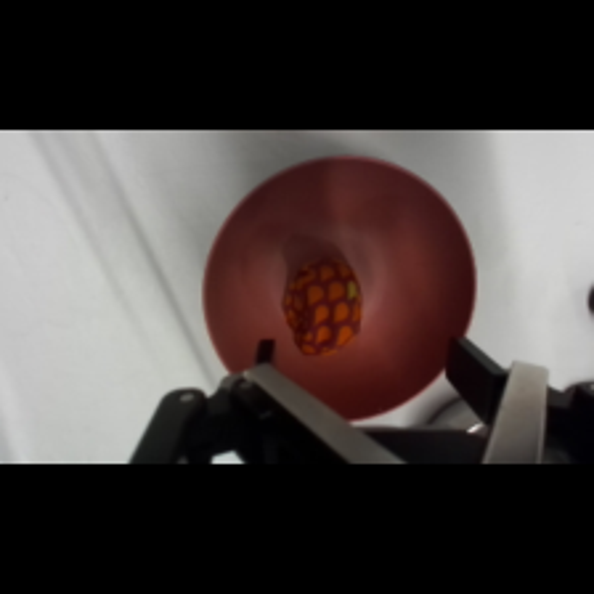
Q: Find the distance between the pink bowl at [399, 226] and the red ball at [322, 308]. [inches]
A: 3.3 in
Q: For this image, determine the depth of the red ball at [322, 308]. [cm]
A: 21.2 cm
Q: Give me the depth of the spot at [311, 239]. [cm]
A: 25.2 cm
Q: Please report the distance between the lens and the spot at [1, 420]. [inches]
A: 11.2 in
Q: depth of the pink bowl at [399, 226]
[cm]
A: 23.1 cm
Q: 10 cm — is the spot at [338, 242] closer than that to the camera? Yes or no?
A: no
